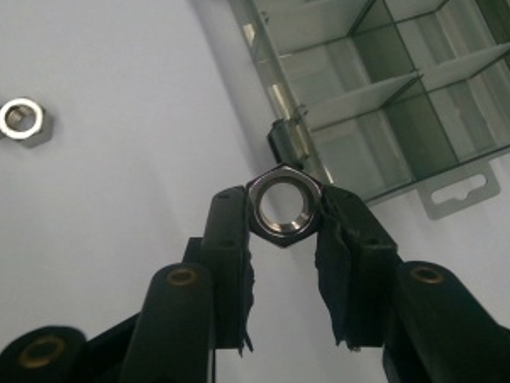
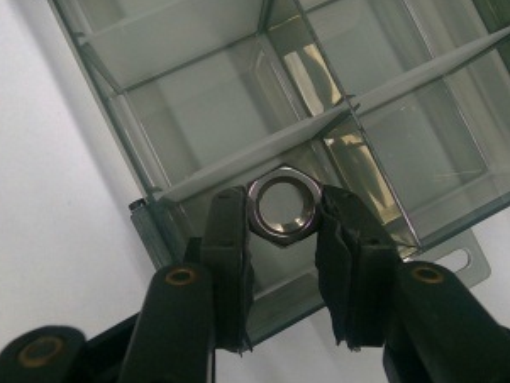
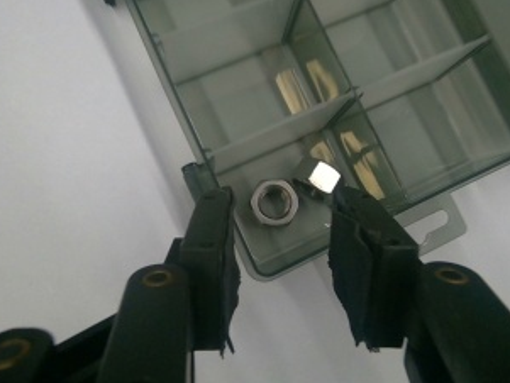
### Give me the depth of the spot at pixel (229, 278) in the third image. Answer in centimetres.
~7.8 centimeters

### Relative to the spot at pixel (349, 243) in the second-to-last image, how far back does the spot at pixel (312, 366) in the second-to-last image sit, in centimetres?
~7.0 centimeters

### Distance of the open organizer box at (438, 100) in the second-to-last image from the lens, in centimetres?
~15.7 centimeters

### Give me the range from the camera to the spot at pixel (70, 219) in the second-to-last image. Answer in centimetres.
~14.0 centimeters

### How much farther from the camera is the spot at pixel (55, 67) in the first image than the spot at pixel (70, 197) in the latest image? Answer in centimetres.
2.9 centimeters

